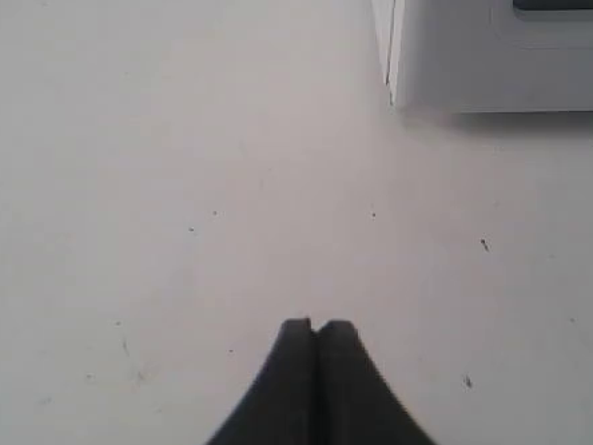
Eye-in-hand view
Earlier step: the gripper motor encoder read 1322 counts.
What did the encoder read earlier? 1322 counts
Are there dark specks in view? Yes, several small ones.
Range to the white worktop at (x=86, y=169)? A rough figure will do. 35 cm
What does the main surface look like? A pale, marked flat surface
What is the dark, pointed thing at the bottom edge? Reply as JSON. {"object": "gripper"}
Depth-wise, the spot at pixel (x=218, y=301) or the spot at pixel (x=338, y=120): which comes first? The spot at pixel (x=218, y=301)
